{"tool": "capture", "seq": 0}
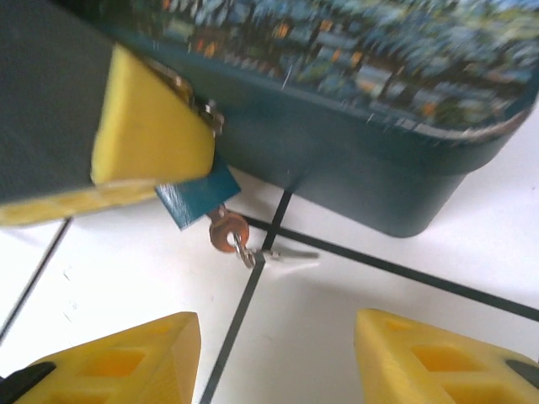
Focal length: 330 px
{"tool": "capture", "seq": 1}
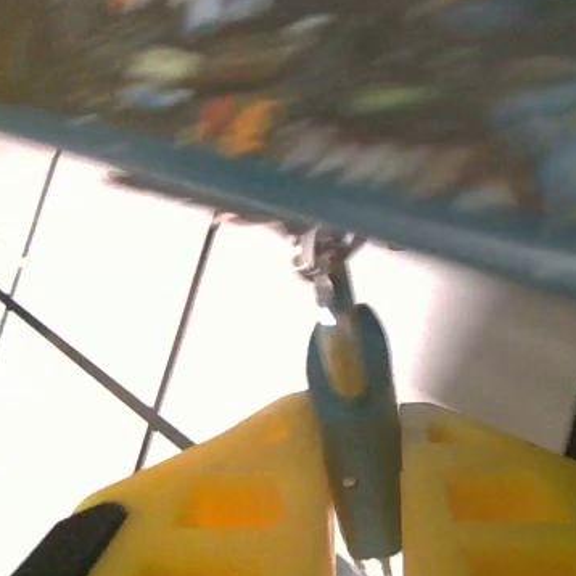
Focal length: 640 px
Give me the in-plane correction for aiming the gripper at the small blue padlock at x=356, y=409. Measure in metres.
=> left 0.002, then up 0.012
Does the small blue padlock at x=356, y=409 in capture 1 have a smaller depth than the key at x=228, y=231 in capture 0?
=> yes
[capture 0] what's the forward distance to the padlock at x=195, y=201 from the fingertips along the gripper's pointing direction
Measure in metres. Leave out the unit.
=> 0.025
